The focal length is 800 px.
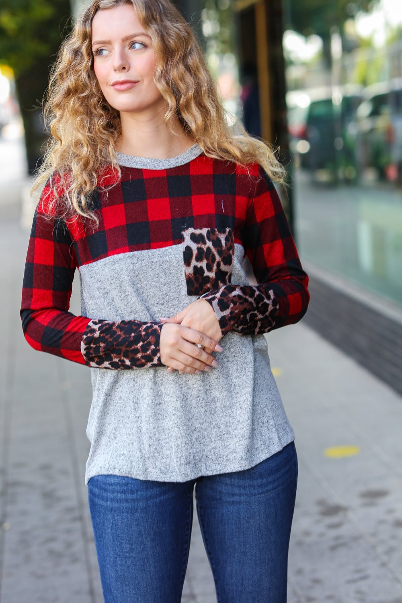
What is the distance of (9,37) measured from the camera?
730 inches

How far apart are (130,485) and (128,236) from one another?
538 millimetres

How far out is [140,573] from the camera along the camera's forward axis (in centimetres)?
172

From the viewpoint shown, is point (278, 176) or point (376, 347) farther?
point (376, 347)

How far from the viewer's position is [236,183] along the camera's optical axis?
183 centimetres

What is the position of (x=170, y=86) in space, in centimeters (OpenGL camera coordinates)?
(-7, 48, -180)

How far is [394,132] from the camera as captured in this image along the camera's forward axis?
521 centimetres

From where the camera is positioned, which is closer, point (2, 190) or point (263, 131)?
point (263, 131)

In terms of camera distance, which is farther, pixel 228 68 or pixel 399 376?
pixel 228 68

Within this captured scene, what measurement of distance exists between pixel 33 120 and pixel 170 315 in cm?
2158

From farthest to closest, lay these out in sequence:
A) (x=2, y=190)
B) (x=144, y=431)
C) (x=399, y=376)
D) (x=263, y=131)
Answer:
(x=2, y=190) > (x=263, y=131) > (x=399, y=376) > (x=144, y=431)

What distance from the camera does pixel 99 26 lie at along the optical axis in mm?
1784

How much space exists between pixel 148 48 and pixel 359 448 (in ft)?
9.93

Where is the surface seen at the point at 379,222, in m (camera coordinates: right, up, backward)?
(1.26, 0.56, -5.63)

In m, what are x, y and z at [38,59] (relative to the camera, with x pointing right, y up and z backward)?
(-4.25, 6.32, -20.95)

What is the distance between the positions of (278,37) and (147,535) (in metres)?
7.27

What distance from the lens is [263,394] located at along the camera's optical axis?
1.80m

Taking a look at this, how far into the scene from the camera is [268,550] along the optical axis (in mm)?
1792

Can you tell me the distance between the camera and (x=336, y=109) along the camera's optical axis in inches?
250

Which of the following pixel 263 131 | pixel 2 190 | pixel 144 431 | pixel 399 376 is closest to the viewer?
pixel 144 431

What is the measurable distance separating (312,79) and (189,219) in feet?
17.9

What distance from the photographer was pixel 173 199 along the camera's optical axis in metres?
1.78

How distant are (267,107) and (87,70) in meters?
7.10
